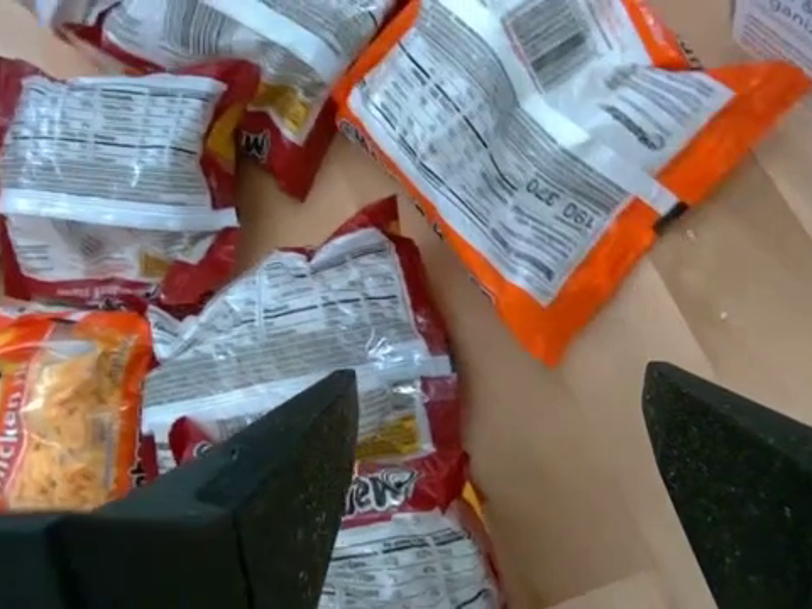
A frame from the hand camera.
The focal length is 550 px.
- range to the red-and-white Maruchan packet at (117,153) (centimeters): 22.4
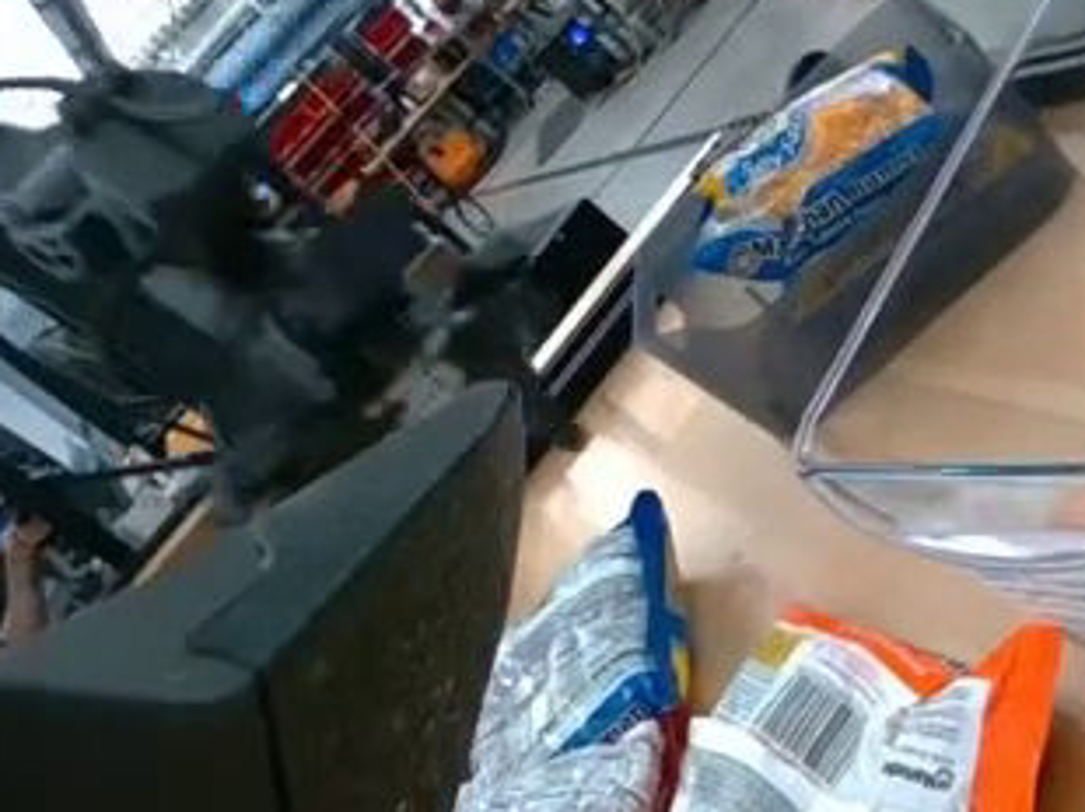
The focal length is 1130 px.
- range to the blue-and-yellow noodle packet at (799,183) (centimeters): 50.3
